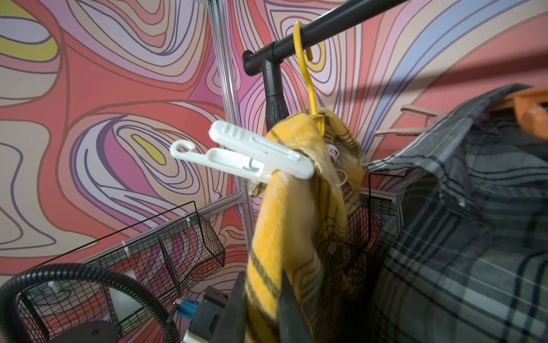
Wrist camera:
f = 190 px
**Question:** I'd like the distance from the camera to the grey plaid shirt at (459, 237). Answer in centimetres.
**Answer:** The grey plaid shirt at (459, 237) sits about 12.4 cm away.

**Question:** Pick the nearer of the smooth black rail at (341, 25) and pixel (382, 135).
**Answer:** It looks like the smooth black rail at (341, 25) is nearer.

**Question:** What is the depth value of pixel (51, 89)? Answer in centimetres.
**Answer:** The camera is 38.1 cm from pixel (51, 89).

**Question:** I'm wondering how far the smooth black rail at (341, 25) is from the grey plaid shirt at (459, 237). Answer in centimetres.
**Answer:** Close to 17.4 cm.

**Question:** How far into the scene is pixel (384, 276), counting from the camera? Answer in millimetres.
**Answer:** It's roughly 163 mm from the lens.

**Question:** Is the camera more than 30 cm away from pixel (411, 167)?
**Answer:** Nope.

